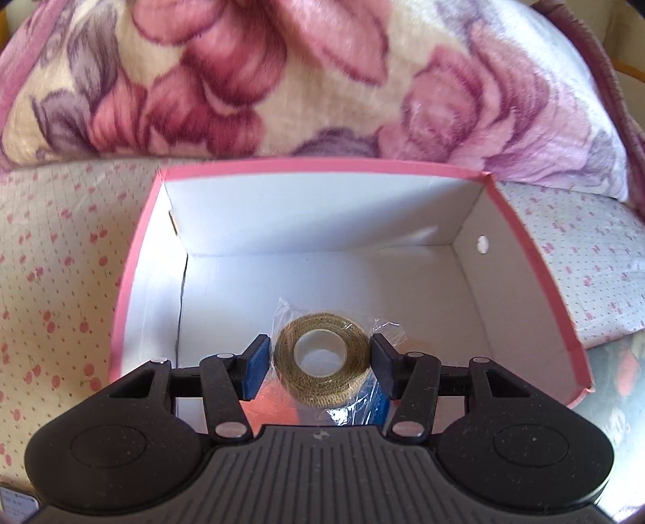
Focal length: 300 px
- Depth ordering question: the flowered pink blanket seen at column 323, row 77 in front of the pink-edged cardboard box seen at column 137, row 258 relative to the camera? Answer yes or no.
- No
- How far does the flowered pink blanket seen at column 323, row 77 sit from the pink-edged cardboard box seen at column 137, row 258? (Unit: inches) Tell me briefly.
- 10.2 inches or so.
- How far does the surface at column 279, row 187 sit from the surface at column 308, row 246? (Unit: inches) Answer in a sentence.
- It comes to 3.1 inches.
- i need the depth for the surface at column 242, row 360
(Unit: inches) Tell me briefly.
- About 3.9 inches.
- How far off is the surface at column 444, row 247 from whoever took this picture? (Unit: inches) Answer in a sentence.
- Its depth is about 12.1 inches.
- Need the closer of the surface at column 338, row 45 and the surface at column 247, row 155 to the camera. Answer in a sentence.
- The closer one is the surface at column 338, row 45.
